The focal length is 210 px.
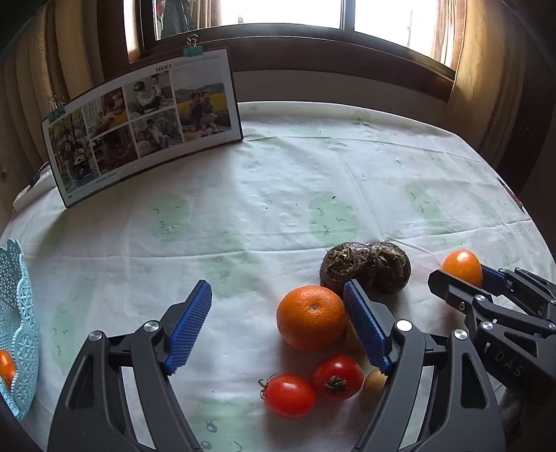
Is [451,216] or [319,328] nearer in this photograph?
[319,328]

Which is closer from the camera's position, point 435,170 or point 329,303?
point 329,303

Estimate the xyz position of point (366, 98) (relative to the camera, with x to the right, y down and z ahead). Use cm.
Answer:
(29.7, -42.4, 56.2)

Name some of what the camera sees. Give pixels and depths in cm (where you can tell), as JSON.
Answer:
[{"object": "blue lattice basket", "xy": [17, 330]}, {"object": "dimpled mandarin", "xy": [311, 317], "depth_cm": 10.0}]

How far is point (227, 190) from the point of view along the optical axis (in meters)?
0.209

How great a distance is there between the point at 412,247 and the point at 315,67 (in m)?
0.603

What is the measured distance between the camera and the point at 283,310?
0.107 metres

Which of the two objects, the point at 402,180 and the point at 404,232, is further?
the point at 402,180

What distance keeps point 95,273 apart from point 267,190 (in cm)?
18.8

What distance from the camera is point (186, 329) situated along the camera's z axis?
0.240ft

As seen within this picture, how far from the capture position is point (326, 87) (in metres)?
0.541

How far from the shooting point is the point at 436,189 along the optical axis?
223 mm

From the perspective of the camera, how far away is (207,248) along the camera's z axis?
0.533ft

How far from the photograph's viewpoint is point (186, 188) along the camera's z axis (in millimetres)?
213

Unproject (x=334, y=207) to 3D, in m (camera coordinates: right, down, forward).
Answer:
(0.055, -0.020, 0.194)

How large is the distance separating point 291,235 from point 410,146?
0.965ft

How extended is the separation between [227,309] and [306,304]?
0.056m

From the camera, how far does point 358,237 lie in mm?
171
